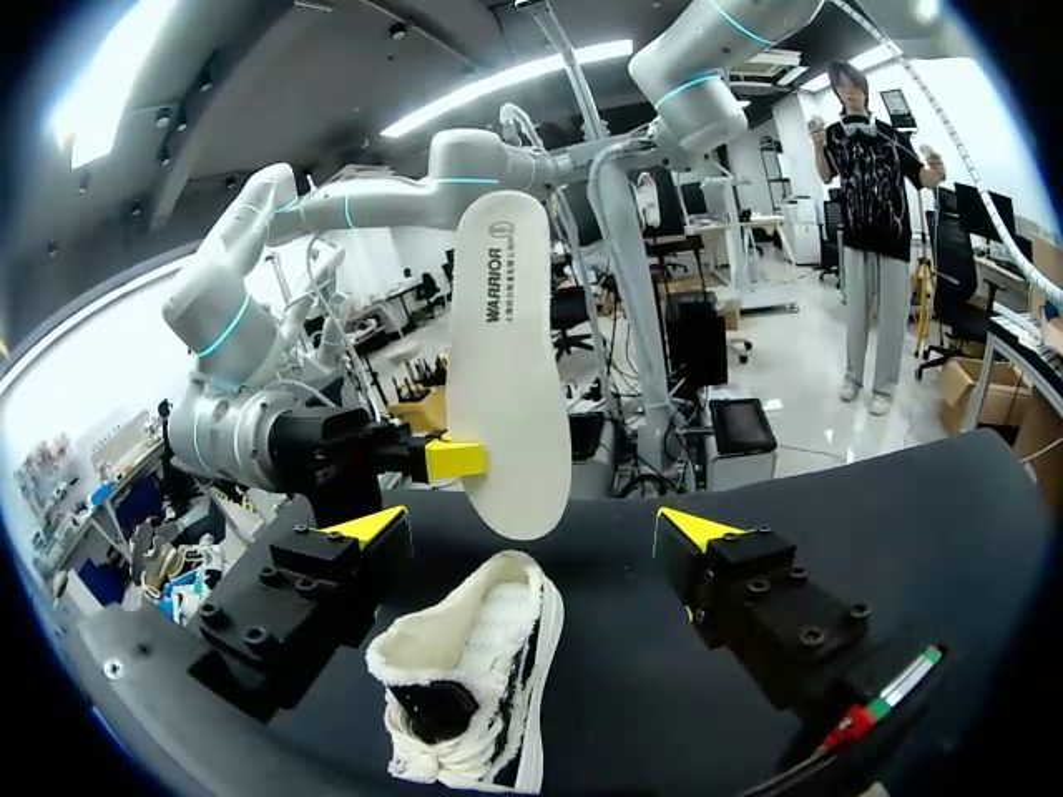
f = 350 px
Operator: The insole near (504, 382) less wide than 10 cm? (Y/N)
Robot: Y
